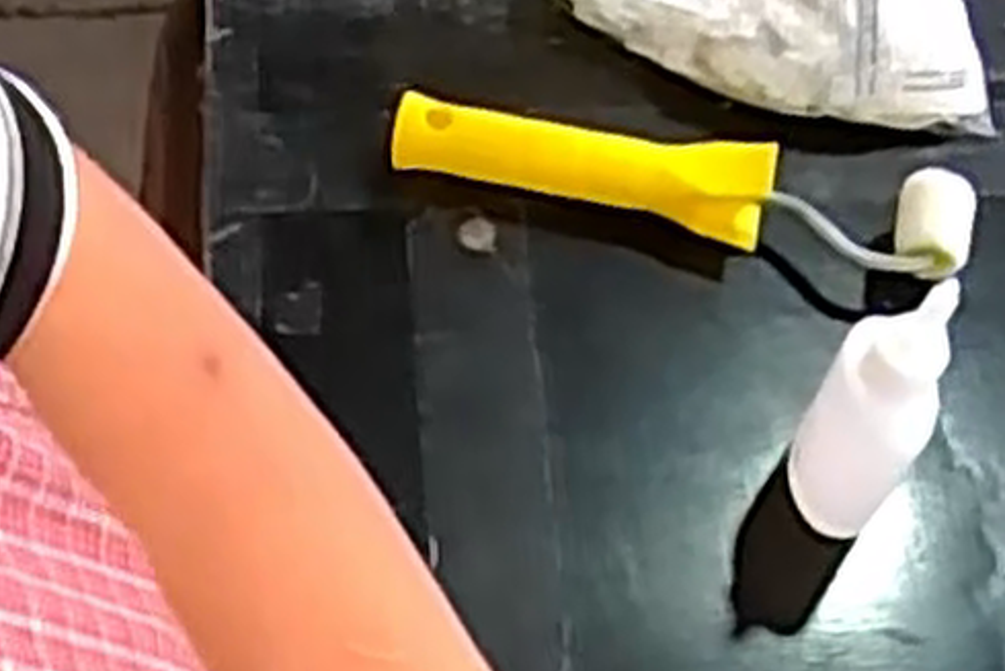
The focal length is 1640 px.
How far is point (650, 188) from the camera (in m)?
0.554
